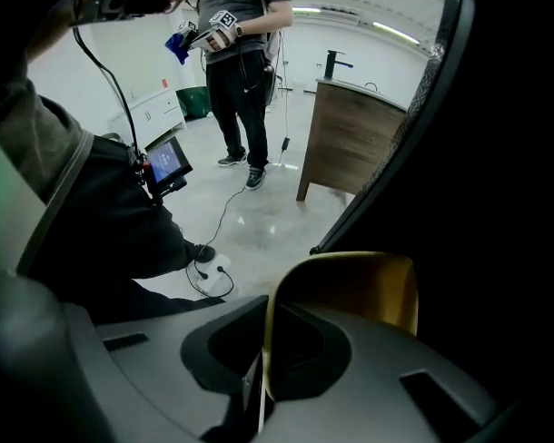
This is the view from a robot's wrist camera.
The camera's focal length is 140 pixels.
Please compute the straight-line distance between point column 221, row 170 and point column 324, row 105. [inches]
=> about 42.6 inches
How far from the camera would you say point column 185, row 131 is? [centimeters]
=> about 182.4 centimeters
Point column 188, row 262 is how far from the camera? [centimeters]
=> about 78.6 centimeters
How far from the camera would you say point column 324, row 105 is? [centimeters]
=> about 49.0 centimeters
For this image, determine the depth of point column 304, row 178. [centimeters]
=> about 88.7 centimeters
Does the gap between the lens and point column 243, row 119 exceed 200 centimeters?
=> no
